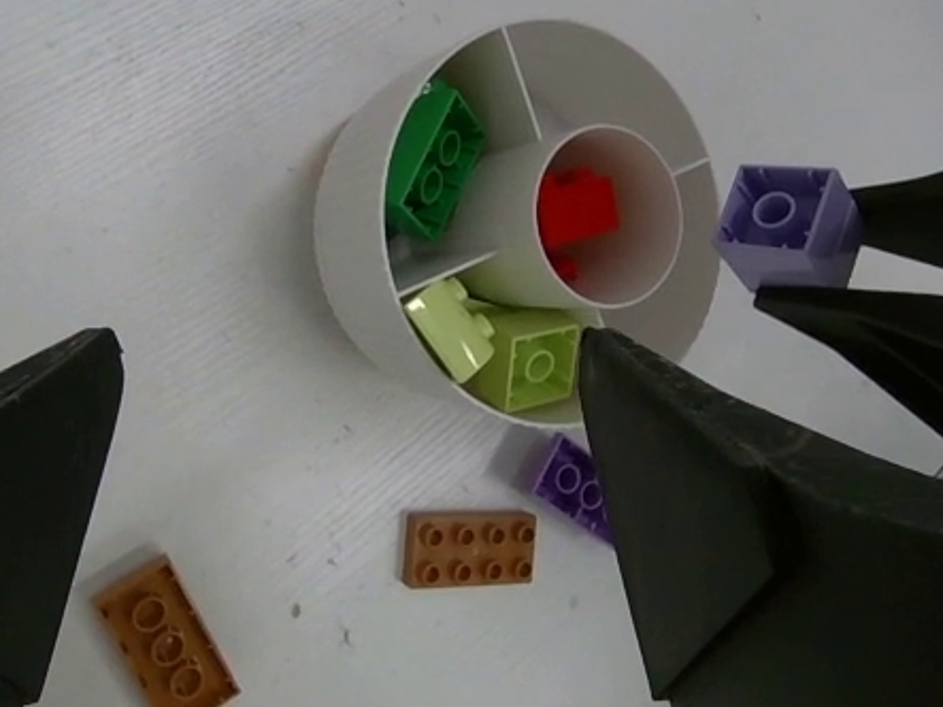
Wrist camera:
(1) What's the grasp width for the purple lego at x=788, y=218 (cm)? Answer in JSON.
Solution: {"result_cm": 5}
(2) How much length does the green brick at x=439, y=143 have (cm)? Answer in JSON.
Solution: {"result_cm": 5}
